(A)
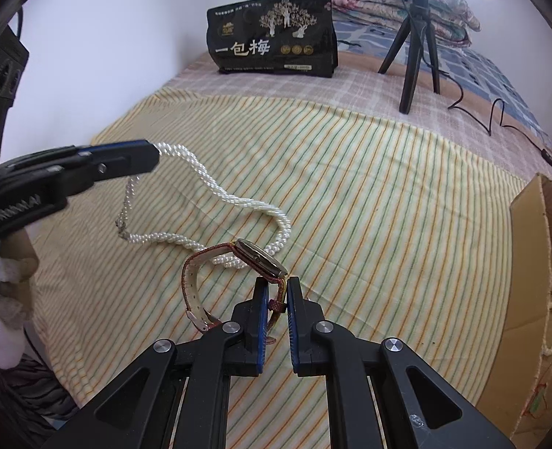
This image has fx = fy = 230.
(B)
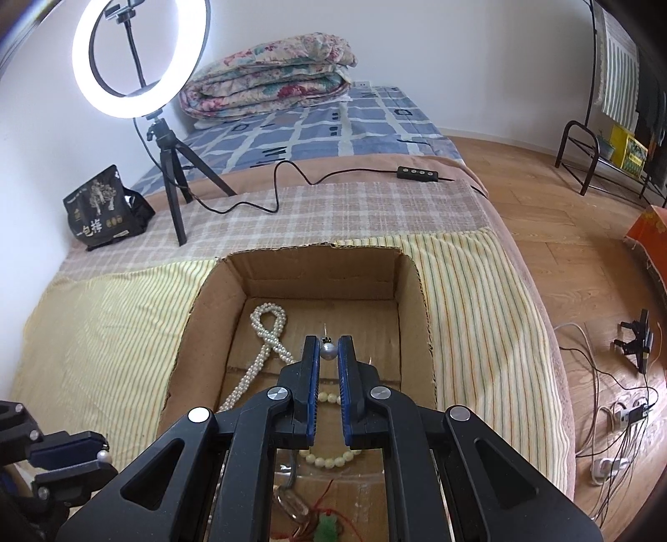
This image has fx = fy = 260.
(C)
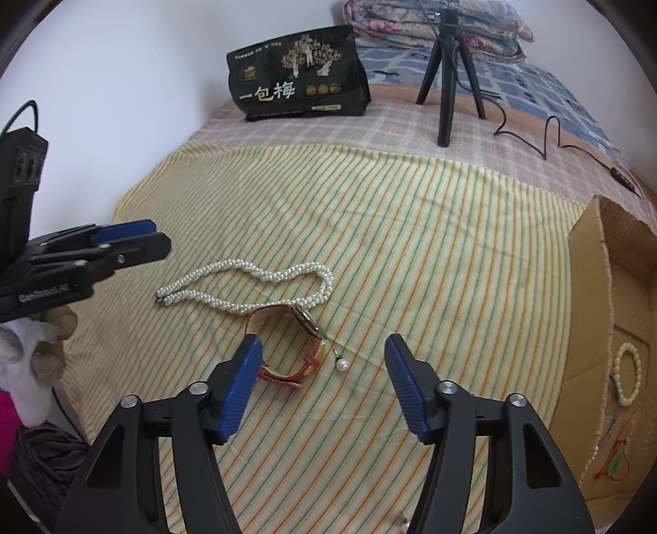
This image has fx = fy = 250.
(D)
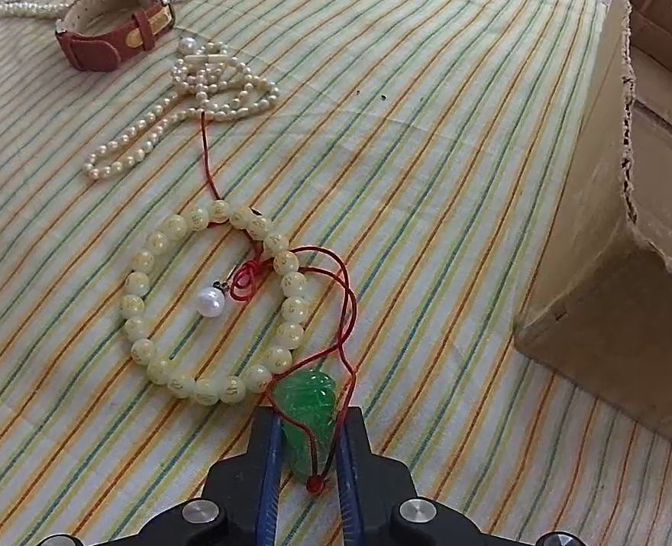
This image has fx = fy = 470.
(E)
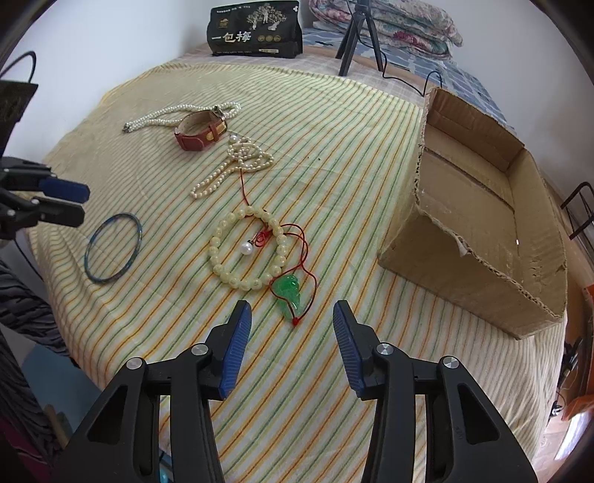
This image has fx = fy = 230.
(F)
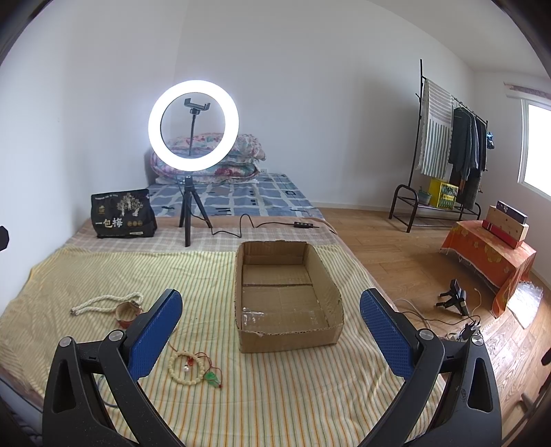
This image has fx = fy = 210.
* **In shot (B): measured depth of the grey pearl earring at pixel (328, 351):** 0.121 m.
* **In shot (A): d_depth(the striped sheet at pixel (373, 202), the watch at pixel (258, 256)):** 0.070 m.
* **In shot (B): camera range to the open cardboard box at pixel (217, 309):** 0.210 m.
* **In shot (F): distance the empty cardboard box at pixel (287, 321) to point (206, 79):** 1.862 m.
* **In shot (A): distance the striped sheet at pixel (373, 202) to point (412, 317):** 0.100 m.
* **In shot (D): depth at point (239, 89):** 0.178 m.
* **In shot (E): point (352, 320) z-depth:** 0.095 m.
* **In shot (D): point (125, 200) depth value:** 0.147 m.
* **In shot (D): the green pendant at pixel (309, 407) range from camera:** 0.118 m.
